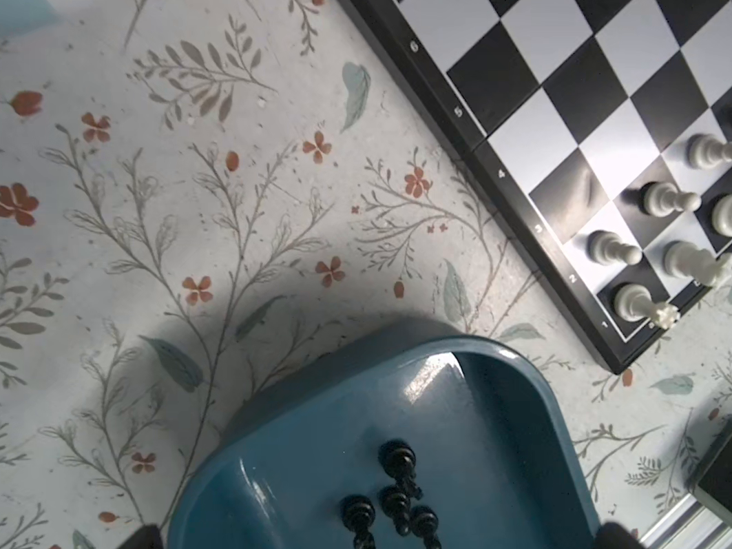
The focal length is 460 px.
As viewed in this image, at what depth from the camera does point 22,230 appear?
20.3 cm

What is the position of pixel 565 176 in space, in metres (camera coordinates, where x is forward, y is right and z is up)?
(0.219, 0.095, 0.043)

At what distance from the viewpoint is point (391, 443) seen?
247mm

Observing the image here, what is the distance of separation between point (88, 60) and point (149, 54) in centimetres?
2.4

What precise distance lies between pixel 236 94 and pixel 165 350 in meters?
0.115

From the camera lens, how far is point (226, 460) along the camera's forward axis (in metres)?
0.170

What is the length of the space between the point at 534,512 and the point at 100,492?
0.235 metres

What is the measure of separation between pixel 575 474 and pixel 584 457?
9.4cm

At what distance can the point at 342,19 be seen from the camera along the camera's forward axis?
20.5 cm

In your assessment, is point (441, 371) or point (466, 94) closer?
point (466, 94)

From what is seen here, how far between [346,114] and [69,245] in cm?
13.4

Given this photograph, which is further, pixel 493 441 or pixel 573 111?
pixel 493 441

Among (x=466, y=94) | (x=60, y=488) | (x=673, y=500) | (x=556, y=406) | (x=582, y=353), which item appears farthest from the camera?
(x=673, y=500)

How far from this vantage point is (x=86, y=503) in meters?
0.231

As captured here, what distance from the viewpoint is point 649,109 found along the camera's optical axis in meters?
0.219

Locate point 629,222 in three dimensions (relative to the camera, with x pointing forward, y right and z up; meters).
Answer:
(0.229, 0.132, 0.024)

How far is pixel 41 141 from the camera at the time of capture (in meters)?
0.198

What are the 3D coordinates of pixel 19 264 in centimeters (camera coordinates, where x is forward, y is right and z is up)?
(20.5, -15.0, 0.4)

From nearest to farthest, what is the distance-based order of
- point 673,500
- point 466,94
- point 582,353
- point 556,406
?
point 556,406 < point 466,94 < point 582,353 < point 673,500

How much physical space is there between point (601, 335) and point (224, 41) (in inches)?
8.79

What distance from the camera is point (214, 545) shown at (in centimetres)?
19.9

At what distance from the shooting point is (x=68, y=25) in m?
0.191

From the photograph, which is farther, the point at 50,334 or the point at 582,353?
the point at 582,353
